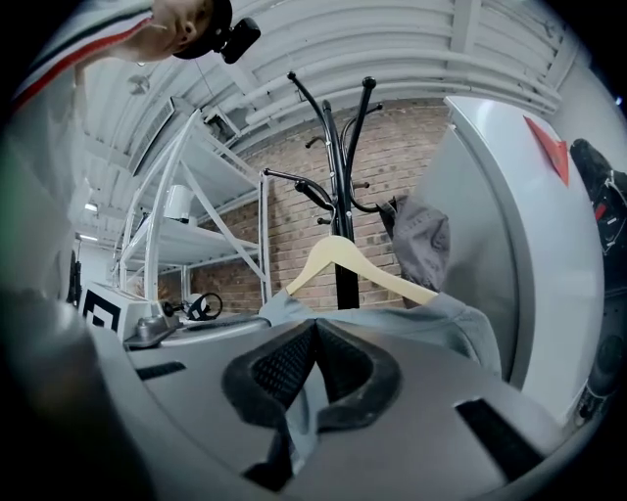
What's the distance from my viewpoint to the surface at (295, 143)? Tell me briefly.

I'd estimate 1.032 m.

What's the distance from my viewpoint to the surface at (267, 155)? Tell me briefly.

I'd estimate 1.103 m.

What's the distance from my viewpoint to the surface at (240, 256)? Tell me briefly.

I'd estimate 0.951 m.

What's the distance from my viewpoint to the surface at (289, 139)? Tell me briefly.

I'd estimate 1.060 m.

What's the distance from my viewpoint to the surface at (233, 128)? Tell me briefly.

I'd estimate 0.965 m.

What's the distance from my viewpoint to the surface at (185, 270)? Tell me briefly.

I'd estimate 1.116 m.

distance camera the surface at (279, 271)
Tell me briefly.

Somewhere near 0.898 m.

